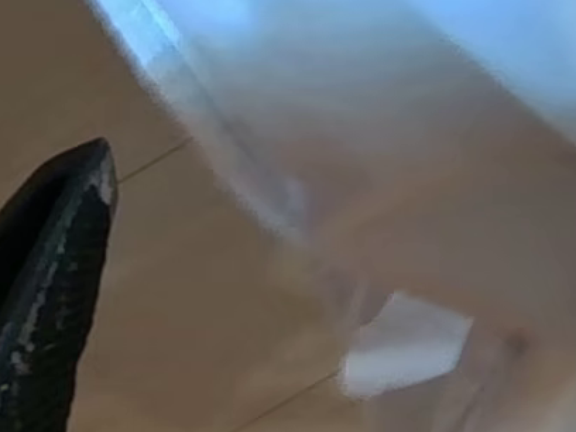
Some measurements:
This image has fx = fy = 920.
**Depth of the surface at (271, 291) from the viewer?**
approx. 70.5 centimetres

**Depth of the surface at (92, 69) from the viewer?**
approx. 66.8 centimetres

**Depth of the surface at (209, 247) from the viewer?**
approx. 69.6 centimetres

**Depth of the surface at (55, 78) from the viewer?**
approx. 66.8 centimetres

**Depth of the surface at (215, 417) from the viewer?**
approx. 72.1 centimetres

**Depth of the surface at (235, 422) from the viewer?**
approx. 72.2 centimetres

